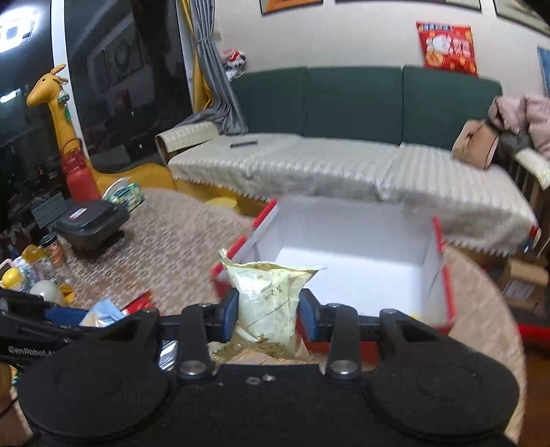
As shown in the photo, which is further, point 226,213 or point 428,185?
point 428,185

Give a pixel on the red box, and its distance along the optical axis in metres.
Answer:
(443, 272), 0.248 metres

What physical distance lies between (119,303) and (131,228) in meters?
0.300

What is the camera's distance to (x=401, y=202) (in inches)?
33.20

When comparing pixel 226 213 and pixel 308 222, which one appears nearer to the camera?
pixel 308 222

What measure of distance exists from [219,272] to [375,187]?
0.760 m

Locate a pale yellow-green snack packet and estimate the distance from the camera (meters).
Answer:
(270, 296), 0.135 meters

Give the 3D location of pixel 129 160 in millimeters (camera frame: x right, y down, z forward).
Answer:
(-1145, -601, 1790)

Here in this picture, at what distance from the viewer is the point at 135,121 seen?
1710mm

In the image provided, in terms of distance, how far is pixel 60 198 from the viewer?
1.931 meters

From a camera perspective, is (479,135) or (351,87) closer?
(479,135)

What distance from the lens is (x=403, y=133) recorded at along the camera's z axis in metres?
1.207

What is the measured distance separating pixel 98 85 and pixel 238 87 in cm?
108.5

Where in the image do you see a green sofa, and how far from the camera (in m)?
(344, 103), 1.332 m

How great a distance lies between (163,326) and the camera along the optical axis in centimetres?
8.7

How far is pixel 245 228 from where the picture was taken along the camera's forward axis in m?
0.578

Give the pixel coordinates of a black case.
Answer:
(89, 222)

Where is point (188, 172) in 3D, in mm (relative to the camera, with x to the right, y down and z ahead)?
(-476, -363, 1415)

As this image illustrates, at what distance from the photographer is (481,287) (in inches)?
12.79

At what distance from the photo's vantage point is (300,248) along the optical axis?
1.573ft

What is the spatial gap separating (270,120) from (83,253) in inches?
56.44
